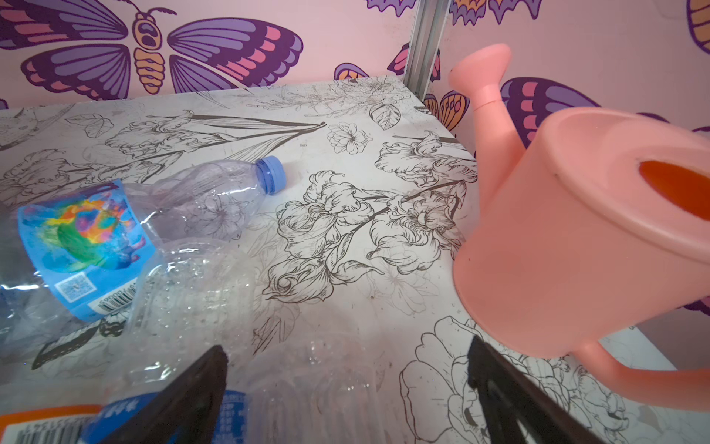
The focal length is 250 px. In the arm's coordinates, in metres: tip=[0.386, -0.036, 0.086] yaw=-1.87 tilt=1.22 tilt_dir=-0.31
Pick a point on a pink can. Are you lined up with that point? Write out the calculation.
Pink can: at (557, 230)
Where the gripper would land, going straight down: (345, 400)
Error right in the picture: about 0.095 m
Error up in the picture: about 0.046 m
Picture right, in the arm's axes = (cos(yaw), sin(yaw)) = (cos(-1.87), sin(-1.87)) = (-0.295, -0.956)
Picture up, in the arm's axes = (-sin(yaw), cos(yaw)) = (0.956, -0.295)
Move = error right * picture right + error up * picture up = 0.095 * (-0.295, -0.956) + 0.046 * (0.956, -0.295) = (0.016, -0.104) m
Goal = tip + move = (0.386, -0.036) + (0.016, -0.104) = (0.402, -0.140) m
Distance to move = sqrt(0.016^2 + (-0.104)^2) = 0.105 m
Lined up (within 0.02 m)? 0.105 >= 0.02, so no
